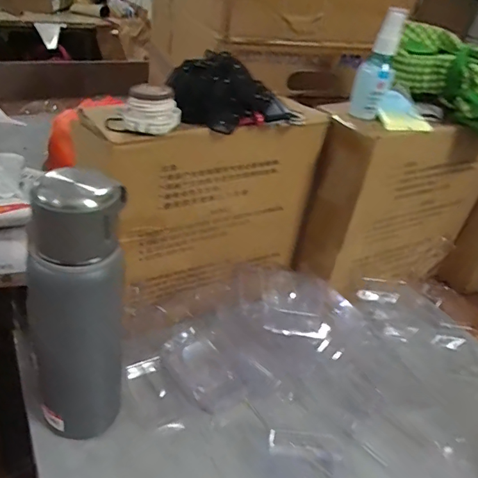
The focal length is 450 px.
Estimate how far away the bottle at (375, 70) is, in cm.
51.6
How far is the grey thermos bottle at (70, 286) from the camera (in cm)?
40.9
